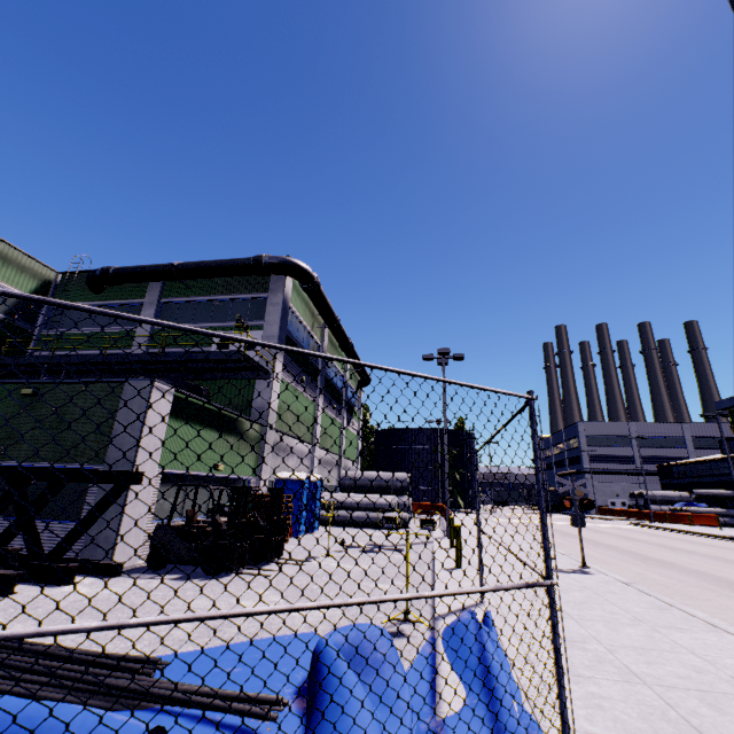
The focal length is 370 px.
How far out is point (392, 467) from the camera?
194 ft

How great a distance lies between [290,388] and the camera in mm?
22047

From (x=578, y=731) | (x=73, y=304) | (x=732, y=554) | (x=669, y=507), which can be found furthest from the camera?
(x=669, y=507)

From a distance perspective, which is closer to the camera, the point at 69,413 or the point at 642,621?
the point at 642,621

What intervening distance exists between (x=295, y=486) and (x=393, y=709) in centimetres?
1514

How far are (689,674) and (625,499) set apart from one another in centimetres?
6862

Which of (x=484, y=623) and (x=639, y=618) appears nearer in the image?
(x=484, y=623)

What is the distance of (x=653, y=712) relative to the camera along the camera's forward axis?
12.6ft

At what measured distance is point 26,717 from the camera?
106 inches

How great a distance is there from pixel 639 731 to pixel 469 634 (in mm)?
2008

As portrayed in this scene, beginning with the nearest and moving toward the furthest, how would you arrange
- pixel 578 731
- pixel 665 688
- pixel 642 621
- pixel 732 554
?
1. pixel 578 731
2. pixel 665 688
3. pixel 642 621
4. pixel 732 554

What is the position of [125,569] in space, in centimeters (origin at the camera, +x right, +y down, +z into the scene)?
(-640, 537, 973)

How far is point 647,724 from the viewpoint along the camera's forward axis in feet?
12.0

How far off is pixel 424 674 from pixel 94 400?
457 inches

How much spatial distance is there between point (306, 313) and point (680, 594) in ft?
72.4

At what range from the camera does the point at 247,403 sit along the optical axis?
19172 mm

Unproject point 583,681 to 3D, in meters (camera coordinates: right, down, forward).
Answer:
(2.62, 3.81, 4.45)

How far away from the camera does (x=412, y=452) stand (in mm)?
58406

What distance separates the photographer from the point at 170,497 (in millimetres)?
12000

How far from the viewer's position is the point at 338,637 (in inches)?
177

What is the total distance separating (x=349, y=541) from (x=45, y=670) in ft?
45.2

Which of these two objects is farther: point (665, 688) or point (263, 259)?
point (263, 259)

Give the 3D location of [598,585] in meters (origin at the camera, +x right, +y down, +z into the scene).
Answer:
(5.99, 5.66, 9.51)
